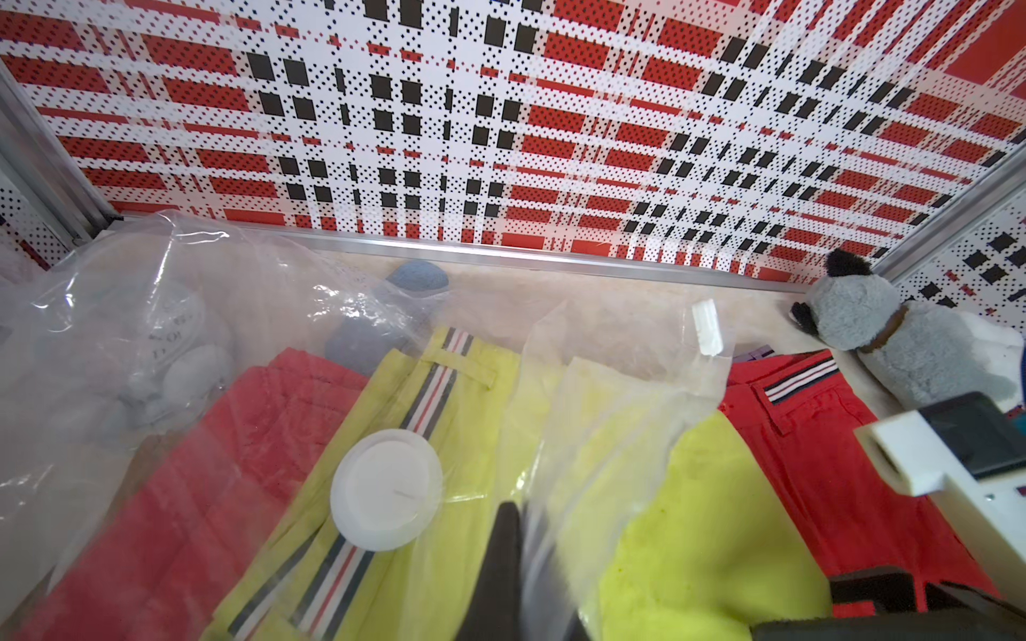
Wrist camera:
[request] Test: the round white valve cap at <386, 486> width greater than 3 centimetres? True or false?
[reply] true
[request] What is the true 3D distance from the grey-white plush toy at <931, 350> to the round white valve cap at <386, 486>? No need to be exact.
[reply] 66 centimetres
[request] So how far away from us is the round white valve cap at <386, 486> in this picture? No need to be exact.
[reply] 19 centimetres
